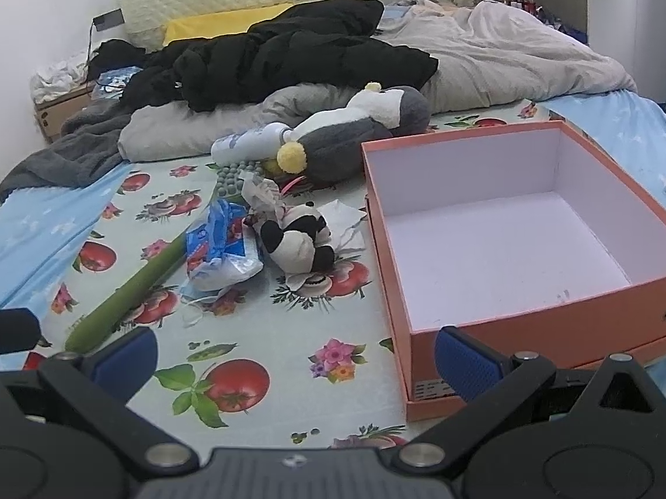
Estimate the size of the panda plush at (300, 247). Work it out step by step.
Real size ≈ 8.6 cm
Edges: (284, 212), (311, 272)
Apparent size = √((311 − 284)² + (272 − 212)²) = 66 px
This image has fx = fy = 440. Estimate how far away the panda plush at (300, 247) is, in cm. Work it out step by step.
Depth = focal length × real size ÷ apparent size = 440 × 8.6 ÷ 66 = 57.3 cm
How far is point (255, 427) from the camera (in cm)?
37.9
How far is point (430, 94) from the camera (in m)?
0.870
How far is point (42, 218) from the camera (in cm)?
83.3
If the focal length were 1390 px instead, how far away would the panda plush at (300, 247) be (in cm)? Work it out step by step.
Depth = focal length × real size ÷ apparent size = 1390 × 8.6 ÷ 66 = 181.1 cm
